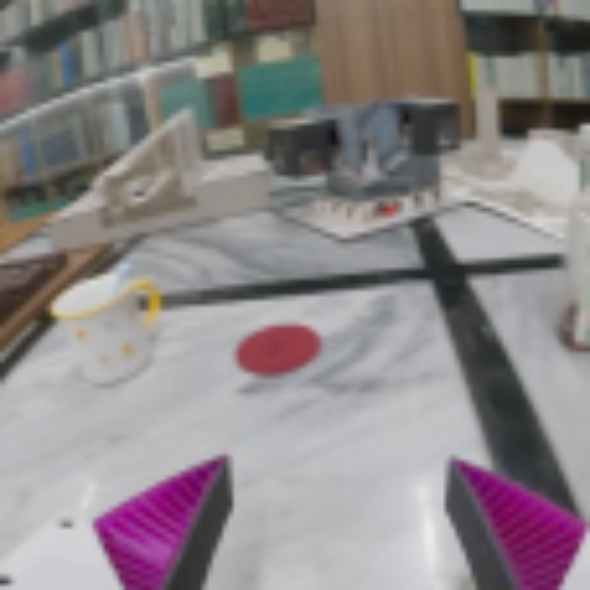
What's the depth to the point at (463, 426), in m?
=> I'd estimate 0.320 m.
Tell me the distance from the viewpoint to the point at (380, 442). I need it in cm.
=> The depth is 32.5 cm.
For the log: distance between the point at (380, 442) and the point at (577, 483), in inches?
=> 5.9 in or so.
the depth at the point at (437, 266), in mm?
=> 587 mm or so.
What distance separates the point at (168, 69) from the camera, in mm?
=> 2184 mm from the camera.
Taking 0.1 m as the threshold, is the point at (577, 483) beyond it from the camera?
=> Yes.
